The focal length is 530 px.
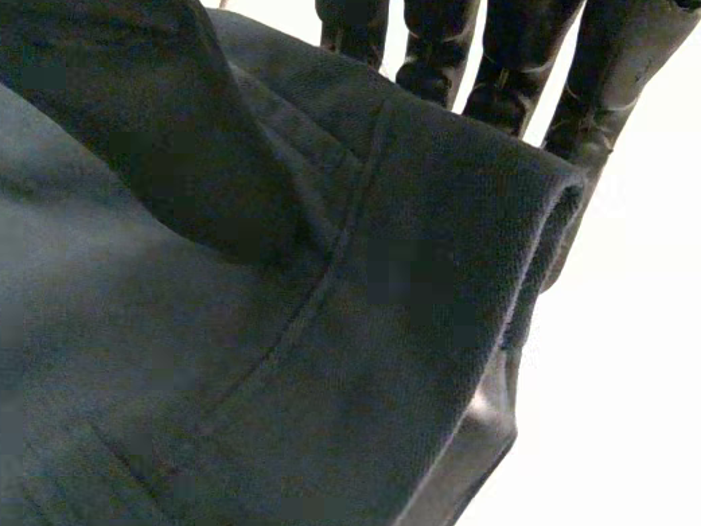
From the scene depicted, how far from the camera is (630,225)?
560mm

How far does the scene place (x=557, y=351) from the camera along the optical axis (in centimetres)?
50.4

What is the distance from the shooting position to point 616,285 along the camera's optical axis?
57.2cm

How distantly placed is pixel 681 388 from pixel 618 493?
6.36 inches

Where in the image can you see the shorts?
[207,390]

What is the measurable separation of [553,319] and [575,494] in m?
0.173

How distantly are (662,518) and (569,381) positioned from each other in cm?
13.4

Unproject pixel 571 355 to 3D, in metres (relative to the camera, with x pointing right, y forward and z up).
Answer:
(0.215, 0.507, -0.090)

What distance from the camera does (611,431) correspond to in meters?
0.469

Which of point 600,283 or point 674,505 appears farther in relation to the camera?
point 600,283

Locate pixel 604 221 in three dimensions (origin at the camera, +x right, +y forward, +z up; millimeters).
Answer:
(279, 574, 46)

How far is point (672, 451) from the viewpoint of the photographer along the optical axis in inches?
18.01

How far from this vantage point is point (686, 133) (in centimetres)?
52.4

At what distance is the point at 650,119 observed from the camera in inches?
21.30

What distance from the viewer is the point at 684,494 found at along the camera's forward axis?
0.438 meters

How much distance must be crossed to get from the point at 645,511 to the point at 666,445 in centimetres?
6.2
